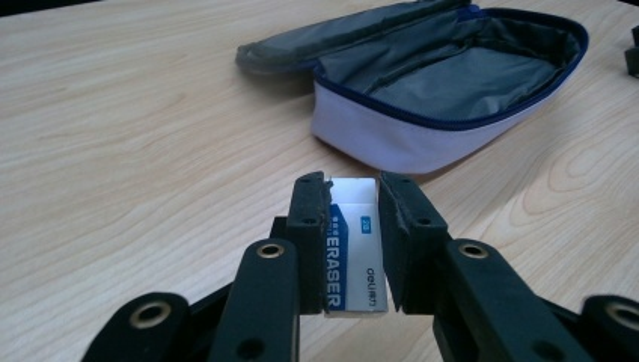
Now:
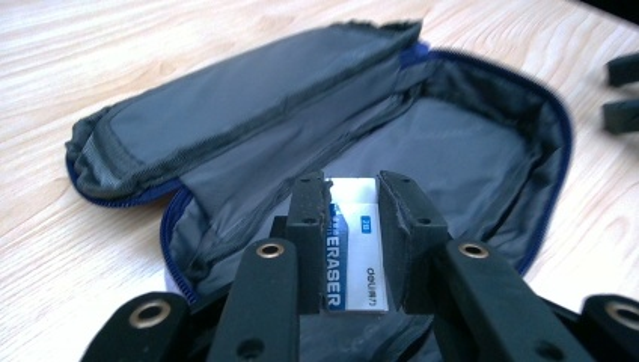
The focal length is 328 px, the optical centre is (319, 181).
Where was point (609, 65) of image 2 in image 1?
[635, 31]
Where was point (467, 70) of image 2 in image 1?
[509, 21]
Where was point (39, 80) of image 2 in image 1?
[204, 32]
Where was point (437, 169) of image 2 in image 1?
[486, 81]
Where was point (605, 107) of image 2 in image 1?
[626, 53]
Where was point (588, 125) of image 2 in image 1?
[615, 71]
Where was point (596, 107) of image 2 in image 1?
[623, 60]
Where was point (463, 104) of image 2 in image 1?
[506, 49]
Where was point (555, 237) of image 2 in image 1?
[579, 128]
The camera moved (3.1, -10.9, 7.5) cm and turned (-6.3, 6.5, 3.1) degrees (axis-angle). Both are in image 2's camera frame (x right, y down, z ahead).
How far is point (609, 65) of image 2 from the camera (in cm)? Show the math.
In image 1: (635, 31)
Lens distortion: small
Without the rotation = (635, 31) rotated by (6.3, -6.5, -3.1) degrees = (577, -14)
Disparity in y = -14 - 65 = -79 px
Pixels from centre = -14 - 181 = -195 px
Depth = (focal length * move down - pixels from centre * move ahead) / disparity = (328 * (-10.9) - (-195) * 7.5) / (-79) = (-3575.2 - (-1462.5)) / (-79) = -2112.7 / (-79) = 26.7 cm
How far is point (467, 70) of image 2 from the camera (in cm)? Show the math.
In image 1: (509, 21)
Lens distortion: small
Without the rotation = (509, 21) rotated by (6.3, -6.5, -3.1) degrees = (462, -25)
Disparity in y = -25 - 70 = -95 px
Pixels from centre = -25 - 181 = -206 px
Depth = (focal length * move down - pixels from centre * move ahead) / disparity = (328 * (-10.9) - (-206) * 7.5) / (-95) = (-3575.2 - (-1545)) / (-95) = -2030.2 / (-95) = 21.4 cm
